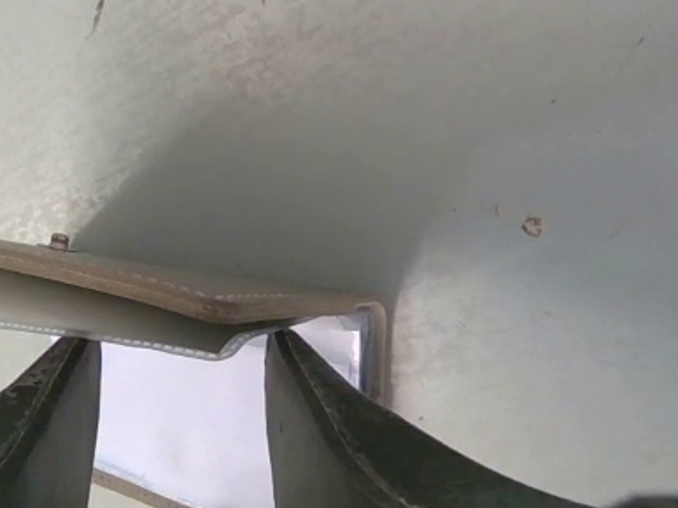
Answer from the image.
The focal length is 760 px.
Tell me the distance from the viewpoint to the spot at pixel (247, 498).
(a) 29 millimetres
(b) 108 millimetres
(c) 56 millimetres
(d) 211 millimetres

(d)

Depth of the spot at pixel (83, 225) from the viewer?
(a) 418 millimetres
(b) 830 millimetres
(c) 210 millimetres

(c)

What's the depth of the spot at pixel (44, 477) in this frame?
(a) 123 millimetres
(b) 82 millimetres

(b)

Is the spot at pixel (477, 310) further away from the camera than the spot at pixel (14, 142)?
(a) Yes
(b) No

(b)

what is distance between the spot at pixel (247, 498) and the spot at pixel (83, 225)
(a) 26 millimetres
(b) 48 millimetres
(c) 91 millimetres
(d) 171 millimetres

(c)

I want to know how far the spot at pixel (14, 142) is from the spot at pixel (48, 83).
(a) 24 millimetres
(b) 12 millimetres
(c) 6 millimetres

(a)

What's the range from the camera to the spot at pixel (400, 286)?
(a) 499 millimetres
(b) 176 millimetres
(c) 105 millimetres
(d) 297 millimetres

(b)

